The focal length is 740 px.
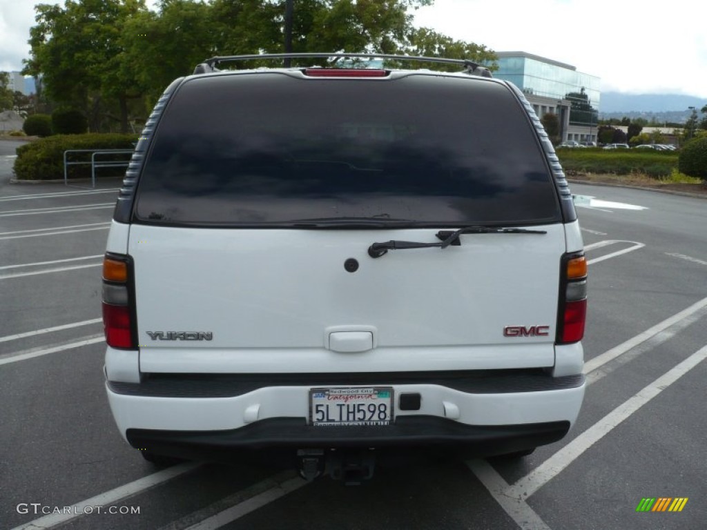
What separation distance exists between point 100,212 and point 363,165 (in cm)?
1392

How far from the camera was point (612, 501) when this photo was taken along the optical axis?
12.3 ft

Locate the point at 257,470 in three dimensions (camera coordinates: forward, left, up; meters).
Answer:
(3.98, 0.52, -1.11)

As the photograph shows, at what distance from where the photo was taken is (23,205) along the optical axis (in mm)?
16594

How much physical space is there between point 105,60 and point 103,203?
1861 centimetres

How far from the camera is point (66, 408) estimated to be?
488cm

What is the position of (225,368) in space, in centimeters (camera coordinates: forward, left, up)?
(296, 51, -42)

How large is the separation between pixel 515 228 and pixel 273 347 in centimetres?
109

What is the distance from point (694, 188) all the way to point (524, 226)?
977 inches

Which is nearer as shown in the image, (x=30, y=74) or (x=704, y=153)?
(x=704, y=153)

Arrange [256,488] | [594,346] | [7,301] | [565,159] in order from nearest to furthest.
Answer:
[256,488] → [594,346] → [7,301] → [565,159]

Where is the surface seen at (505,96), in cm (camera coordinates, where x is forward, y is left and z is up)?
(333, -68, 76)

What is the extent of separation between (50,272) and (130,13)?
28.9 m

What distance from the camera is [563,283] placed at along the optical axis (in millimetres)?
3057

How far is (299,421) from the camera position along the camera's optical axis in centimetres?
298

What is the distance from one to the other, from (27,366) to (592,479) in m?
4.19

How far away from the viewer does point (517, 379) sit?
3117mm

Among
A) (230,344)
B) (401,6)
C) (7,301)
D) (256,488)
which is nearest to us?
(230,344)

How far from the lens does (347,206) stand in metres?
2.96

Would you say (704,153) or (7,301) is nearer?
(7,301)

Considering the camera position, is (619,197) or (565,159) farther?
(565,159)

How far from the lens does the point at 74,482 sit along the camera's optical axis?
3836 millimetres

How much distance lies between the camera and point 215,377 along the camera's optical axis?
302cm
